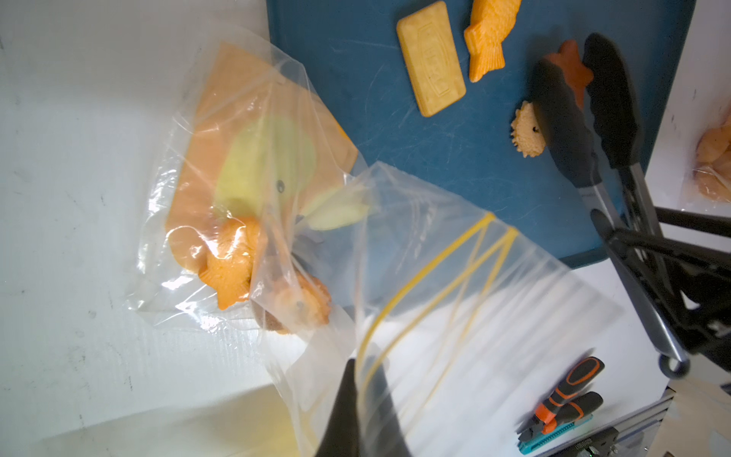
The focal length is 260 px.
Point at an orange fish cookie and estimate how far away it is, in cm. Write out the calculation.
Location: (227, 272)
Edge pixels: (219, 308), (235, 218)
Apparent size = √((235 - 219)² + (308 - 218)²) = 91 px
Physical size ≈ 5.4 cm
Distance from the camera = focal length · physical size / apparent size = 260 · 5.4 / 91 = 15.4 cm
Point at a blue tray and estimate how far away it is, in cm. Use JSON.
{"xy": [455, 148], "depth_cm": 19.9}
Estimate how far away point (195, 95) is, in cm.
14.0
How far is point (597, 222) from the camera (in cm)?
21.4
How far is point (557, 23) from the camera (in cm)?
19.9
